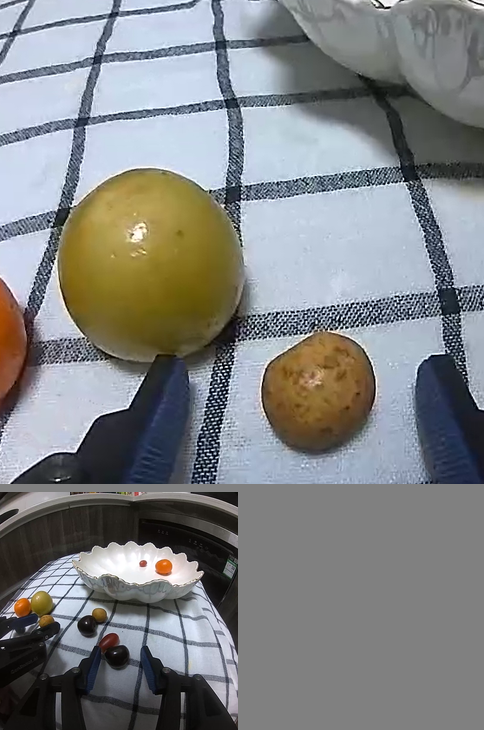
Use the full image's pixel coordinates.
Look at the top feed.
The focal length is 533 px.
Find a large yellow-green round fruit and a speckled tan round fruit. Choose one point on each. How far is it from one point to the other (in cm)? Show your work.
Large yellow-green round fruit: at (150, 266), depth ~ 11.4 cm
Speckled tan round fruit: at (319, 390), depth ~ 10.8 cm
Offset in the image plane ~ 4.5 cm
Depth offset = 11.4 - 10.8 = 0.6 cm
Total distance = sqrt(offset in the image plane**2 + depth offset**2) = sqrt(4.5**2 + 0.6**2) = 4.5 cm
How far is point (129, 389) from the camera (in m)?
0.130
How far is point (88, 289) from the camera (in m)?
0.114
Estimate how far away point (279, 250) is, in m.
0.162
